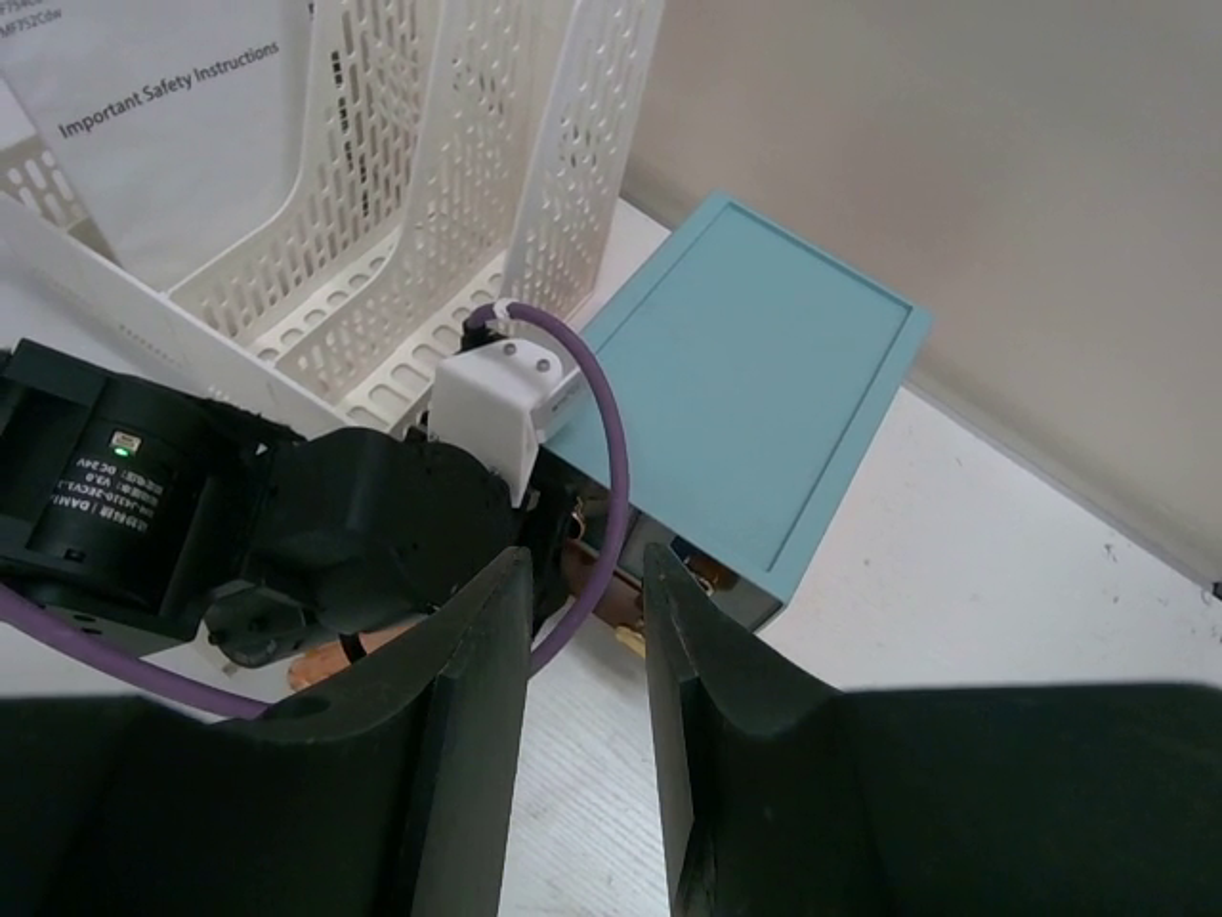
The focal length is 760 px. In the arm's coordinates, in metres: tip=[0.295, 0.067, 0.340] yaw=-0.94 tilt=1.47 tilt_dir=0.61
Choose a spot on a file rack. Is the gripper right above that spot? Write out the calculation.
File rack: at (440, 211)
Where the gripper would land: (487, 820)
Offset right in the image ≈ -0.070 m
Offset up in the image ≈ 0.348 m
Image right, in the arm's axes = (cos(yaw), sin(yaw)) = (cos(-0.94), sin(-0.94)) = (0.590, -0.808)
Image up, in the arm's axes = (-sin(yaw), cos(yaw)) = (0.808, 0.590)
Move = offset right × image right + offset up × image up = -0.070 × (0.590, -0.808) + 0.348 × (0.808, 0.590) = (0.240, 0.262) m
New position = tip + move = (0.295, 0.067) + (0.240, 0.262) = (0.535, 0.329) m
Length of the move = √(0.240² + 0.262²) = 0.355 m
Lined up (within 0.02 m)? 0.355 ≥ 0.02, so no
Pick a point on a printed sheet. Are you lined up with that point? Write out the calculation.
Printed sheet: at (172, 134)
Where the gripper would land: (487, 820)
Offset right in the image ≈ -0.221 m
Offset up in the image ≈ 0.333 m
Image right, in the arm's axes = (cos(yaw), sin(yaw)) = (cos(-0.94), sin(-0.94)) = (0.590, -0.808)
Image up, in the arm's axes = (-sin(yaw), cos(yaw)) = (0.808, 0.590)
Move = offset right × image right + offset up × image up = -0.221 × (0.590, -0.808) + 0.333 × (0.808, 0.590) = (0.139, 0.375) m
New position = tip + move = (0.295, 0.067) + (0.139, 0.375) = (0.434, 0.442) m
Length of the move = √(0.139² + 0.375²) = 0.400 m
Lined up (within 0.02 m)? 0.400 ≥ 0.02, so no
